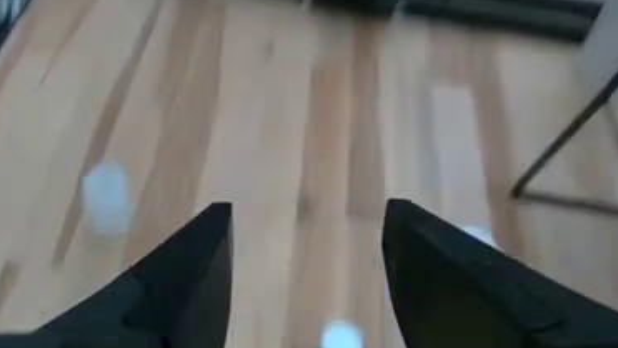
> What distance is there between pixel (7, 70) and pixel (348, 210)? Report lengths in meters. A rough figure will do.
approx. 0.36 metres
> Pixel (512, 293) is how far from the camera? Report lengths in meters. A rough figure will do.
approx. 0.07 metres
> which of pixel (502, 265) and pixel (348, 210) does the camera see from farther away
pixel (348, 210)
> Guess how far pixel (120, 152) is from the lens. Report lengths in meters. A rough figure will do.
approx. 0.48 metres
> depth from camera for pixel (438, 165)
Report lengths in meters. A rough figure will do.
approx. 0.54 metres
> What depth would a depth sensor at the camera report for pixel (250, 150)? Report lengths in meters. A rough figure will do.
approx. 0.51 metres
